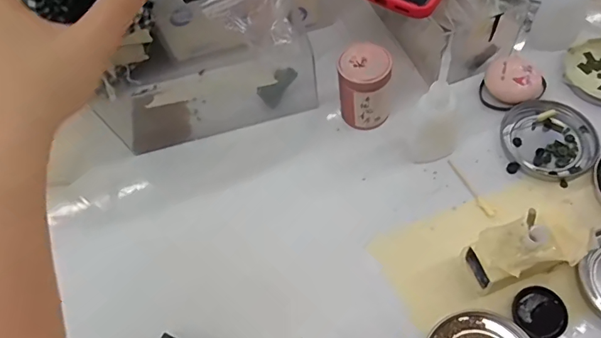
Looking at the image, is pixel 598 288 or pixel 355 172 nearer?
pixel 598 288

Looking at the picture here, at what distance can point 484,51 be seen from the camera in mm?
398

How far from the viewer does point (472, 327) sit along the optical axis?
0.305m

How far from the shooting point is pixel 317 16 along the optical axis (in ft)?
1.544

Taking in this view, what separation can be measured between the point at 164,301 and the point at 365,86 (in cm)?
22.3

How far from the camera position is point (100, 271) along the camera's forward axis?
1.196 feet

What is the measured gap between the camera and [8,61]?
0.225m

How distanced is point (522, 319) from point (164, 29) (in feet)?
1.268

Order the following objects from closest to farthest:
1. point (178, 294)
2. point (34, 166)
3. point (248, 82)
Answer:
point (34, 166) → point (178, 294) → point (248, 82)

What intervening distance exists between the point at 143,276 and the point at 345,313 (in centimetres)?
15.8

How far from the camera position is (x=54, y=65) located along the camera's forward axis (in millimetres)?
237

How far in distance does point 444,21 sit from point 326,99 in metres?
0.128

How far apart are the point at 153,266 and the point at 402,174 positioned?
0.693ft

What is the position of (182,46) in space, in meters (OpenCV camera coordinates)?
(-0.114, -0.120, 0.456)

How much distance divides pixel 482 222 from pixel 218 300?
211 mm

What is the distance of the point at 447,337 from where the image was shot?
30.4cm

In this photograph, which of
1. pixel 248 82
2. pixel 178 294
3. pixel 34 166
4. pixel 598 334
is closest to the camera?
pixel 34 166

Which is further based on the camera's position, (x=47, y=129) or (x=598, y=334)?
(x=598, y=334)

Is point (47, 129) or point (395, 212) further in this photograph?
point (395, 212)

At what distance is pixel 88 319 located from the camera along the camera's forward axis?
345 millimetres

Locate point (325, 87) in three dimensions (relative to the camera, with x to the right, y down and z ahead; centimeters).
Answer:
(2.5, -7.9, 43.6)

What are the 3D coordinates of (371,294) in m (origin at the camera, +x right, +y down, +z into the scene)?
(0.053, 0.092, 0.330)

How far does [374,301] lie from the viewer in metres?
0.328
